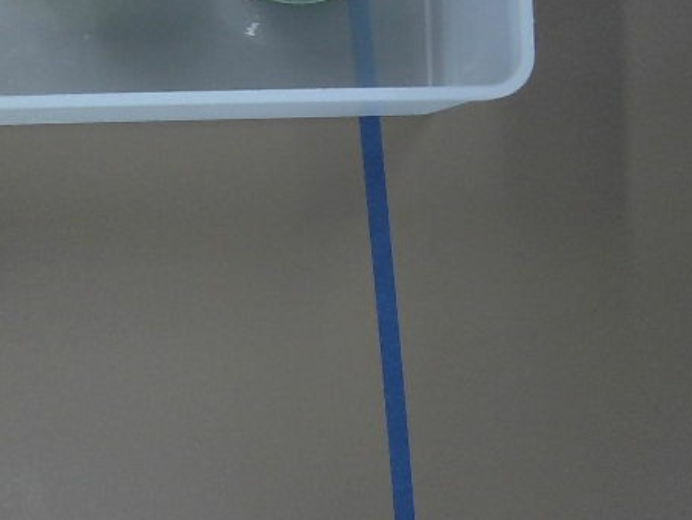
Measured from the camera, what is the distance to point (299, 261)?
13.49 inches

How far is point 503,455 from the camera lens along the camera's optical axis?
0.356 meters

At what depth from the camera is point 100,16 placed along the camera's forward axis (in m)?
0.329

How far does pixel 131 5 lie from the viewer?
0.329 meters

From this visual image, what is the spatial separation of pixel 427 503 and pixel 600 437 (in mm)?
91

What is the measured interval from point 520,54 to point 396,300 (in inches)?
5.47

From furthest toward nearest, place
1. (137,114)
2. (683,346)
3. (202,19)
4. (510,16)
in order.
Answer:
(683,346), (202,19), (137,114), (510,16)

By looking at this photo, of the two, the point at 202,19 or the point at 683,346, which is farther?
the point at 683,346

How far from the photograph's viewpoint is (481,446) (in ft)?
1.165

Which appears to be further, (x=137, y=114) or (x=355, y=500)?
(x=355, y=500)

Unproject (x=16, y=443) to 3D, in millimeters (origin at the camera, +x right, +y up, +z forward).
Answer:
(-157, -88, 338)

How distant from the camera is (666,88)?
35.0 cm

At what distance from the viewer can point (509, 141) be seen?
1.137 feet

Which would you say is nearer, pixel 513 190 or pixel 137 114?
pixel 137 114

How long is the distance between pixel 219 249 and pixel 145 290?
0.132 ft

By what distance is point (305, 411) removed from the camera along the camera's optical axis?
0.347 metres

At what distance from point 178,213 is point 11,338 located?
99 millimetres

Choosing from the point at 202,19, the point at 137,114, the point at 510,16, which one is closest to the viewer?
the point at 510,16

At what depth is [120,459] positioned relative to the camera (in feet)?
1.124

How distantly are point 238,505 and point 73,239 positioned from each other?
0.150 metres

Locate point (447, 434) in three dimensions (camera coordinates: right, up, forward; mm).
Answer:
(49, -85, 353)

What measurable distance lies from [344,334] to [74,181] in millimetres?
147

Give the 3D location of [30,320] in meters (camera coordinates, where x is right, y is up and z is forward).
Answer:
(-0.150, -0.029, 0.335)
